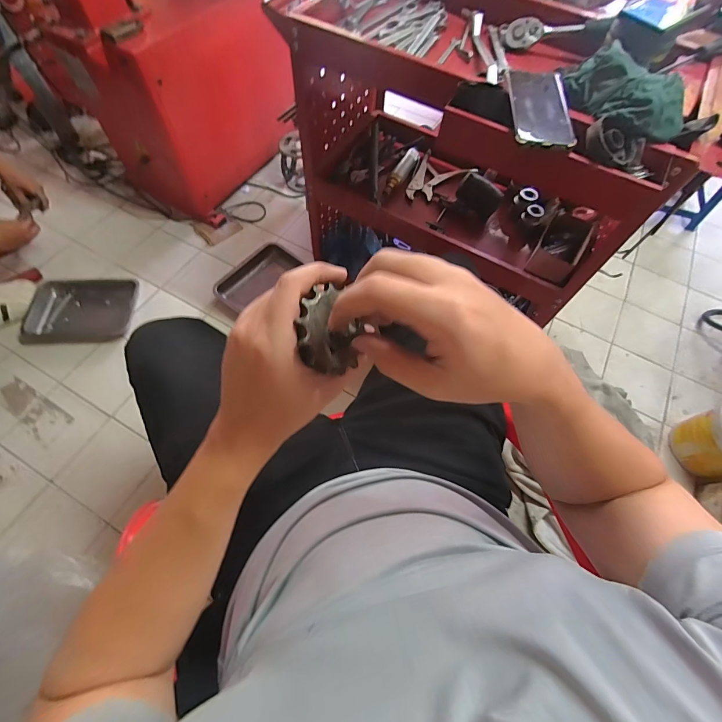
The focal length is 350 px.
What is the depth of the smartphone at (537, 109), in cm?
47.6
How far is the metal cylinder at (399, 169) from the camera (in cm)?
91.0
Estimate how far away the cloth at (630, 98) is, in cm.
47.4
